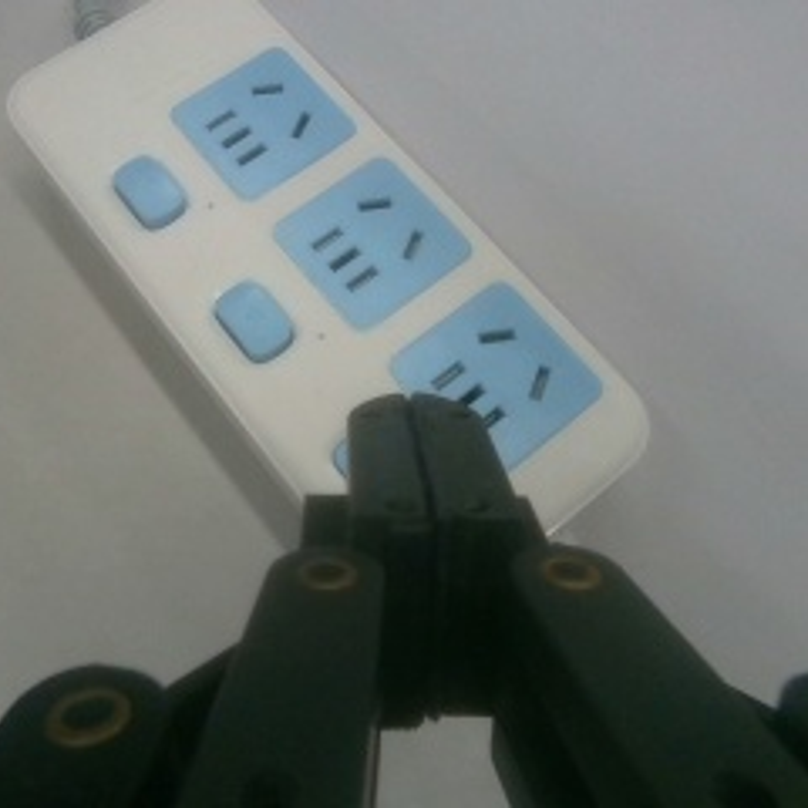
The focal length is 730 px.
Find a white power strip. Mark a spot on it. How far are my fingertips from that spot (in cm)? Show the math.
Where the fingertips would meet: at (400, 446), depth ≈ 11.2 cm
White power strip: at (331, 291), depth ≈ 16.2 cm
Forward = object depth - fingertip depth = 16.2 - 11.2 = 5.0 cm
Right of the fingertips ≈ -1.1 cm
Down from the fingertips ≈ -3.1 cm
Straight-line distance = sqrt(forward^2 + right^2 + down^2) = sqrt(5.0^2 + (-1.1)^2 + (-3.1)^2) = 6.0 cm
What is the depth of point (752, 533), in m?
0.174
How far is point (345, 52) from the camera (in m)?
0.218
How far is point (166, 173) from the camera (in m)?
0.170
